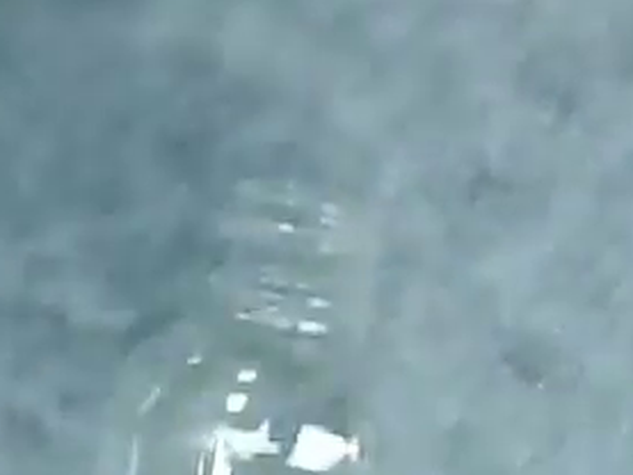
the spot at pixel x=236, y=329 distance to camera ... 136 mm.
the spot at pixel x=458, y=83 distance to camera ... 131 mm.
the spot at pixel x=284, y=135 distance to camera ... 131 mm.
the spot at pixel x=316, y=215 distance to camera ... 134 mm.
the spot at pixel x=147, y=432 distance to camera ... 136 mm.
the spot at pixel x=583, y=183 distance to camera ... 135 mm.
